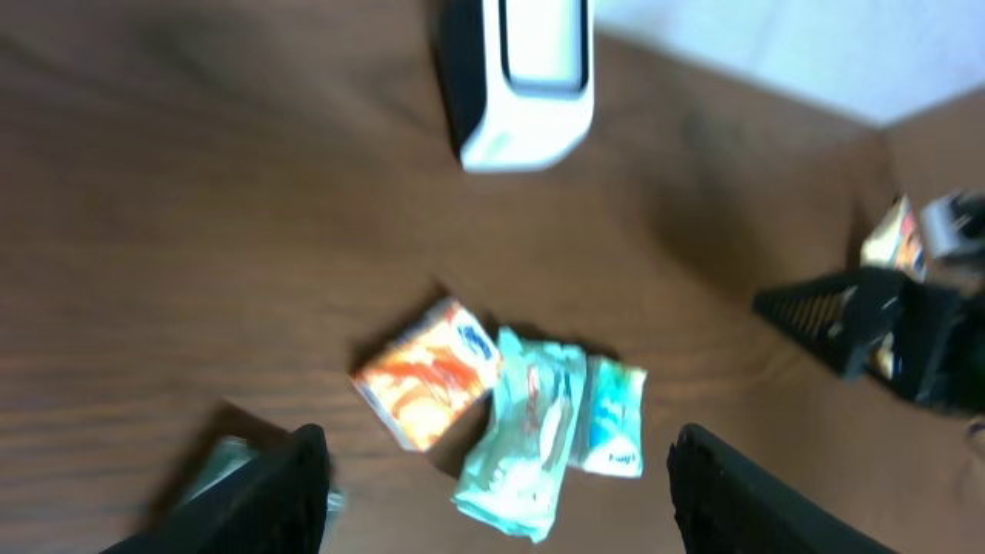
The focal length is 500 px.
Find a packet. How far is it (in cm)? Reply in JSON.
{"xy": [508, 491], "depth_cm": 28.0}
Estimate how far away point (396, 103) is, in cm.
32.7
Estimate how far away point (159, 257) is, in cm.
23.9
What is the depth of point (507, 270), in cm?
34.9
